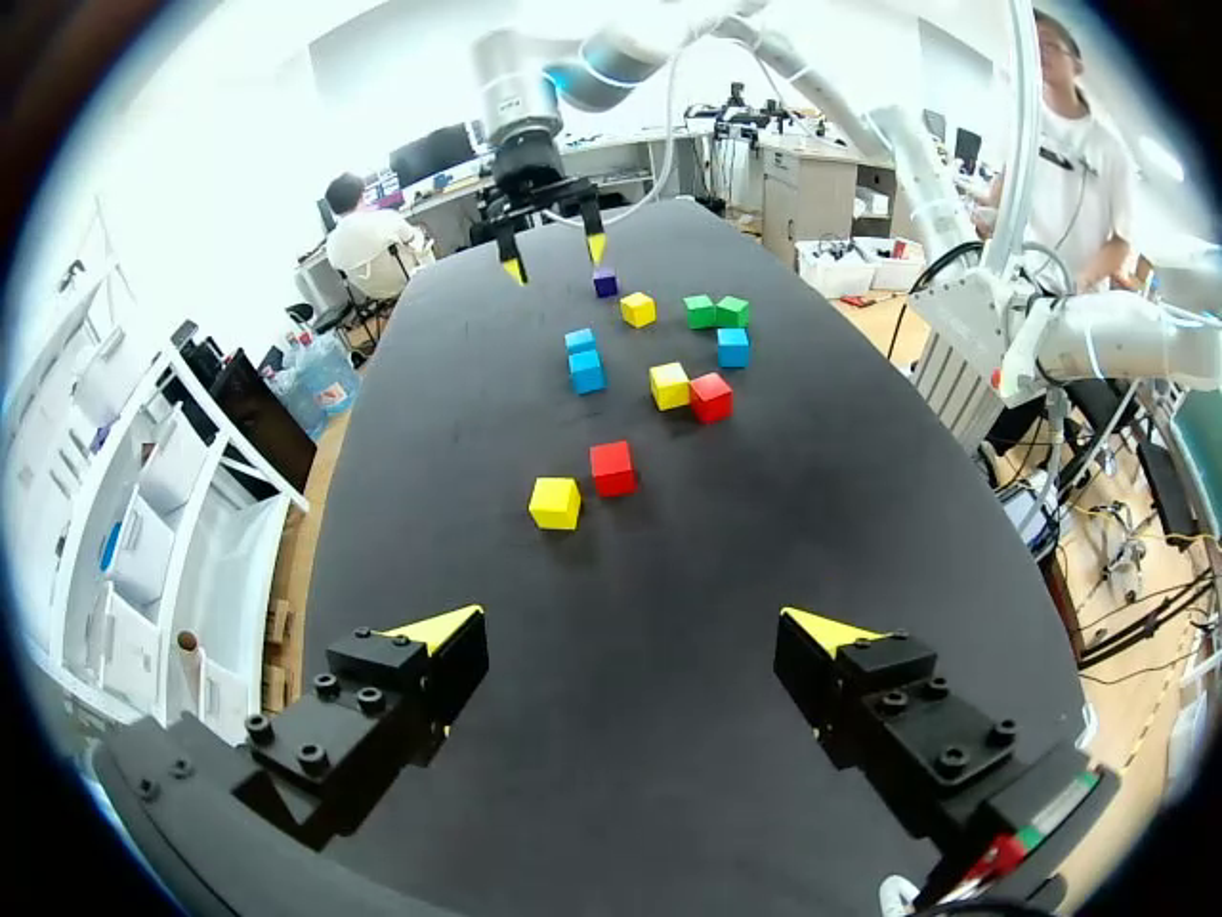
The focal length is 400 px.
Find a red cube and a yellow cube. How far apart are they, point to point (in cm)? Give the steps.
Red cube: pixel (613, 469), depth ≈ 31.2 cm
Yellow cube: pixel (558, 497), depth ≈ 30.2 cm
Difference in the image plane ≈ 4.7 cm
Depth difference = 31.2 − 30.2 = 1.0 cm
Distance = √(difference in the image plane² + depth difference²) = √(4.7² + 1.0²) = 4.8 cm
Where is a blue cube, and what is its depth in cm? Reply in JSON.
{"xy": [732, 339], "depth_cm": 39.2}
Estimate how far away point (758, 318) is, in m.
0.463
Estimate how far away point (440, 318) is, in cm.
58.9
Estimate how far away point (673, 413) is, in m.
0.380
